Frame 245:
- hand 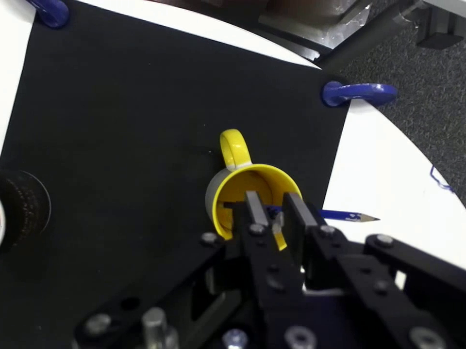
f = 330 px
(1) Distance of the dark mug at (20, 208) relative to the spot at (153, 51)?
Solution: roughly 216 mm
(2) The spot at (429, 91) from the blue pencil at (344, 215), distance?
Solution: roughly 1185 mm
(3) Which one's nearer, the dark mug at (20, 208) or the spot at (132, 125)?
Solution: the dark mug at (20, 208)
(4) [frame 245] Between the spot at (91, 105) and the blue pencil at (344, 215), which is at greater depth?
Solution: the spot at (91, 105)
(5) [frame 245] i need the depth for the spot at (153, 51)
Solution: roughly 371 mm
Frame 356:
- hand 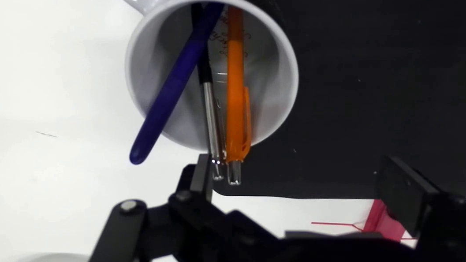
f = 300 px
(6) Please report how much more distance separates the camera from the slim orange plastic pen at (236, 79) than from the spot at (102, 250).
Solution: roughly 91 mm
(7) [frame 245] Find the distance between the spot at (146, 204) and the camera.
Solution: roughly 374 mm
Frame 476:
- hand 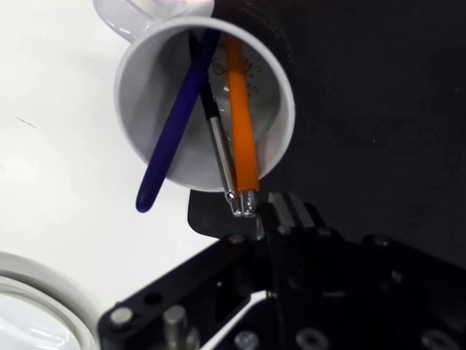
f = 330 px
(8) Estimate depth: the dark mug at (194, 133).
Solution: roughly 200 mm
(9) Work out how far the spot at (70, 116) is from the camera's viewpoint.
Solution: roughly 291 mm
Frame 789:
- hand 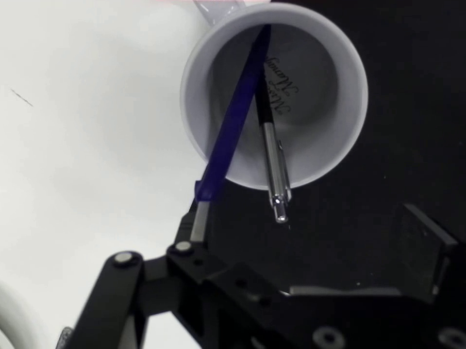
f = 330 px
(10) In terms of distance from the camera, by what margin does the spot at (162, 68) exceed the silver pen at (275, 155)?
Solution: roughly 82 mm
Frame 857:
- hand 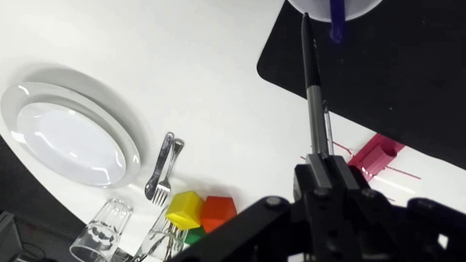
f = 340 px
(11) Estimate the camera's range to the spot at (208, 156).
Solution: roughly 555 mm
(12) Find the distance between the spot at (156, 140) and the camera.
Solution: roughly 563 mm
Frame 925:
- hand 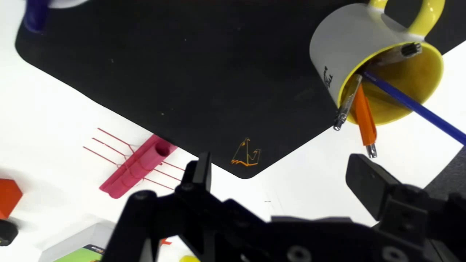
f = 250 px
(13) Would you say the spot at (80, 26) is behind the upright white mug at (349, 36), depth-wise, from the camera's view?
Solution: yes
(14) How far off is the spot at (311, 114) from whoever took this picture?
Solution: roughly 348 mm
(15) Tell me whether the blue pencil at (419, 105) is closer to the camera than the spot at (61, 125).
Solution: yes
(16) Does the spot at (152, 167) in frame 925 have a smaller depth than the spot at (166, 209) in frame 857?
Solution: yes
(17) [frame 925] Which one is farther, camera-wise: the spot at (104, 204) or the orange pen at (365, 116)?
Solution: the spot at (104, 204)
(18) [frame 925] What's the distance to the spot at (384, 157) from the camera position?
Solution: roughly 416 mm
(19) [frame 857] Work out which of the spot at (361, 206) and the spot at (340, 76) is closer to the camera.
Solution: the spot at (361, 206)
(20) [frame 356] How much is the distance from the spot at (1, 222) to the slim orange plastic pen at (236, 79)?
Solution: roughly 400 mm
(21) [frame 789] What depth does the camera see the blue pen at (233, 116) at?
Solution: roughly 177 mm
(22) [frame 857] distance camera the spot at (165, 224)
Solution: roughly 643 mm
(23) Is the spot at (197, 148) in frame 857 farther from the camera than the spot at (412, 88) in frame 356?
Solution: yes
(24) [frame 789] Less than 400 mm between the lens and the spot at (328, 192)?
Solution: yes
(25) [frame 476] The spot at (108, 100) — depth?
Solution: roughly 276 mm
